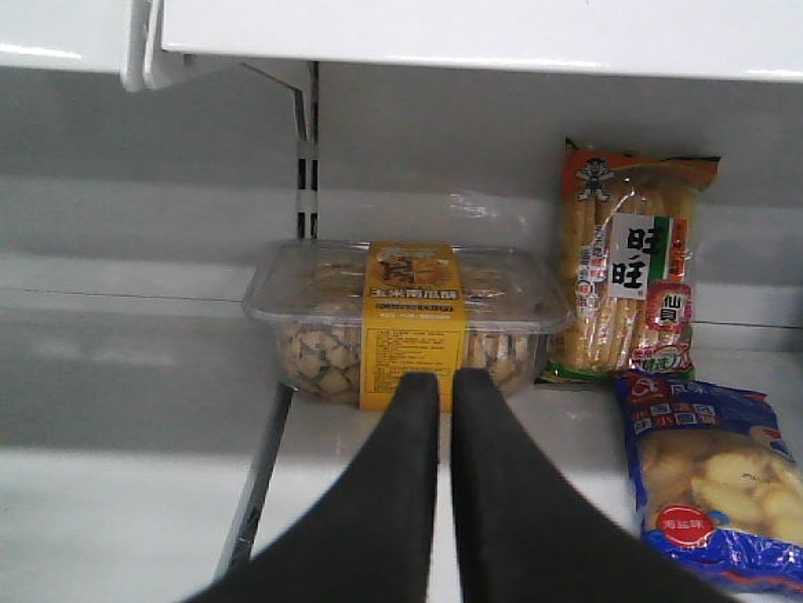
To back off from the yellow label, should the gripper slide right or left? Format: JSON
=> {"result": "right"}
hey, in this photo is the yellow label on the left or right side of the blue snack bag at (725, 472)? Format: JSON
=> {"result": "left"}
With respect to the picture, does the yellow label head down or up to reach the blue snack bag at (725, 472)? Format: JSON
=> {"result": "down"}
